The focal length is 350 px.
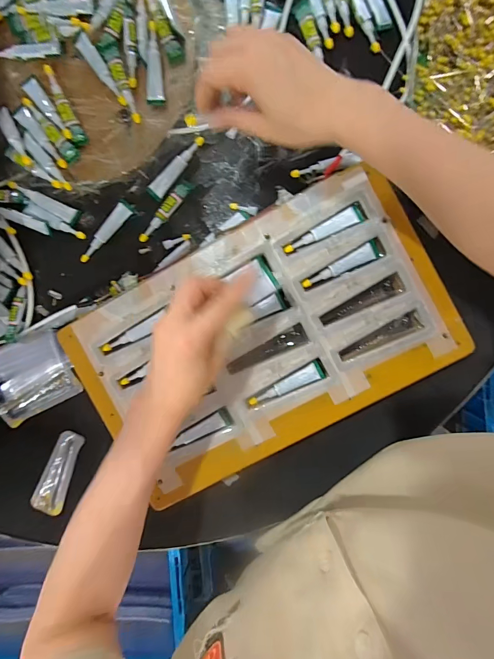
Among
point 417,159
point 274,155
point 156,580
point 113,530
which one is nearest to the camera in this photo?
point 417,159

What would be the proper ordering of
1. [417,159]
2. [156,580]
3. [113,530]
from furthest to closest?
[156,580] → [113,530] → [417,159]

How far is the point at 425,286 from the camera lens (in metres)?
0.358

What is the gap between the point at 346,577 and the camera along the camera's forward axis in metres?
0.202

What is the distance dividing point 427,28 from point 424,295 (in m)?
0.281

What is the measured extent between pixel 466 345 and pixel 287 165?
27.4cm

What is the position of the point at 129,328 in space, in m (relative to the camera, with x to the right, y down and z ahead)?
(-0.127, -0.001, 0.379)

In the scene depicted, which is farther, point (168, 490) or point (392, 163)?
point (168, 490)

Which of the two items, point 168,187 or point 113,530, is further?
point 168,187

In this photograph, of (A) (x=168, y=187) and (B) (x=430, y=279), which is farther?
(A) (x=168, y=187)

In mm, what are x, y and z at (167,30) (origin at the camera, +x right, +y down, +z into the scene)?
(-87, -328, 383)

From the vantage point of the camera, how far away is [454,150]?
0.244 m

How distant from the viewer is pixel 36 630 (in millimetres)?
275

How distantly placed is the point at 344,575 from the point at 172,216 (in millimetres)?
367

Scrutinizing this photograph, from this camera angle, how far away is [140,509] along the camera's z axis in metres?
0.309

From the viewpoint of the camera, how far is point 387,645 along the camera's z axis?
0.537 ft

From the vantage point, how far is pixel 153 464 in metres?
0.302

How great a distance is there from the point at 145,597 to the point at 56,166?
75.1 centimetres

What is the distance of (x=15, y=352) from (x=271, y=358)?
301 mm

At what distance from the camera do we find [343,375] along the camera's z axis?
366mm

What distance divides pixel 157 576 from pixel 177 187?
0.741 metres

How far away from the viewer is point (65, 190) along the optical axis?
0.408 meters

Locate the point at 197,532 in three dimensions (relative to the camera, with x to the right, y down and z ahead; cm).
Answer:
(-5.8, 23.8, 40.9)
